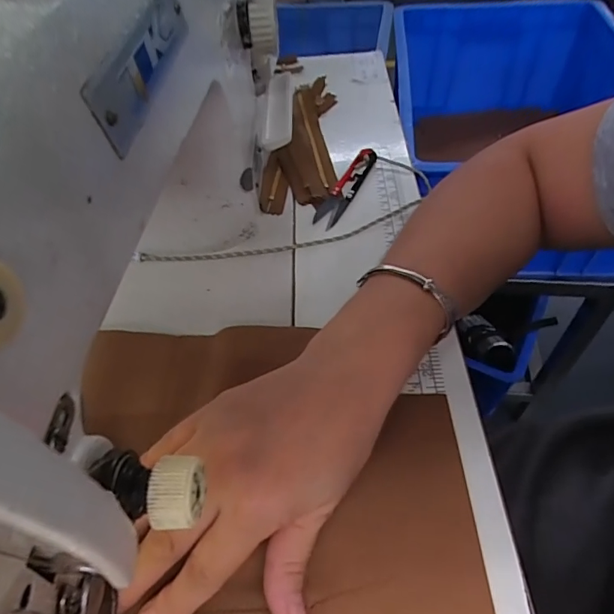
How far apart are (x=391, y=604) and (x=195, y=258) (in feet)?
0.889

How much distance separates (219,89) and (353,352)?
0.593 ft

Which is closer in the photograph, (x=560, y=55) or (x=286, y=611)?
(x=286, y=611)

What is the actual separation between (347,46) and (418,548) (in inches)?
37.89

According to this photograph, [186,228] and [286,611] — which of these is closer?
[286,611]

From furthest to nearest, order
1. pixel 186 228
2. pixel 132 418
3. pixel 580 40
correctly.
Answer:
pixel 580 40, pixel 186 228, pixel 132 418

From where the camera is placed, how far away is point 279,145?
0.352 m

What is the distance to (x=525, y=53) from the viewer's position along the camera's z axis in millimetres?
849

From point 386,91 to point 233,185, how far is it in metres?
0.329

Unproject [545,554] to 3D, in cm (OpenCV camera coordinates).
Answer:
(19.2, 20.0, 36.7)

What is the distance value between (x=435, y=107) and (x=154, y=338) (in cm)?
81.3

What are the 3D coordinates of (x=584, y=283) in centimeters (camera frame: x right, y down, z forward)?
(40.6, -3.5, 66.6)

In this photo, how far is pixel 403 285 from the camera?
0.857 ft

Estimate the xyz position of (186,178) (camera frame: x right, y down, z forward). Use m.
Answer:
(-0.084, -0.090, 0.319)

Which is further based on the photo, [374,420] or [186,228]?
[186,228]

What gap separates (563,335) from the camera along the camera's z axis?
0.796 meters

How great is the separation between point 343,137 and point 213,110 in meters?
0.444

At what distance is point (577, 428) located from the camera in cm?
39.6

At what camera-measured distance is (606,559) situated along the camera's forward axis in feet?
1.190

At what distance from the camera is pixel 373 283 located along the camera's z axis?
0.269 meters

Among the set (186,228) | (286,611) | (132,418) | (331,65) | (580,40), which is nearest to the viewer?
(286,611)

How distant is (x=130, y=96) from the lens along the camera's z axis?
0.518ft

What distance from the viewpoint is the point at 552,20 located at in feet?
2.696
